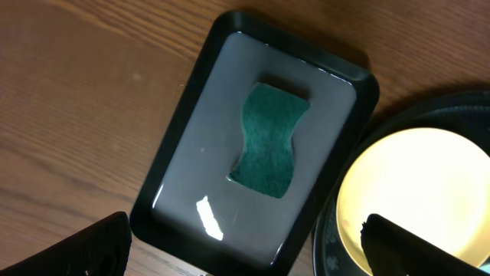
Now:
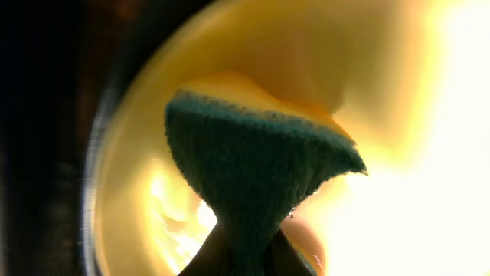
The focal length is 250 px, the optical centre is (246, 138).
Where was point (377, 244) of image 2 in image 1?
[419, 221]
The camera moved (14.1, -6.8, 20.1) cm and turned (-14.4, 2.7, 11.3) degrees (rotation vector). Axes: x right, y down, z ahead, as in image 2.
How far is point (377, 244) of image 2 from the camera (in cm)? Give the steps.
Same point in image 1: (419, 221)
Lens distortion: small
Corrected for the turn = (419, 221) rotated by (14.4, -2.7, -11.3) degrees = (403, 123)
Shift in y = 123 − 244 = -121 px
Pixels from centre = 123 − 138 = -15 px
Depth = (focal length × move down − pixels from centre × move ahead) / shift = (250 × (-6.8) − (-15) × 20.1) / (-121) = (-1700 − (-301.5)) / (-121) = -1398.5 / (-121) = 11.6 cm
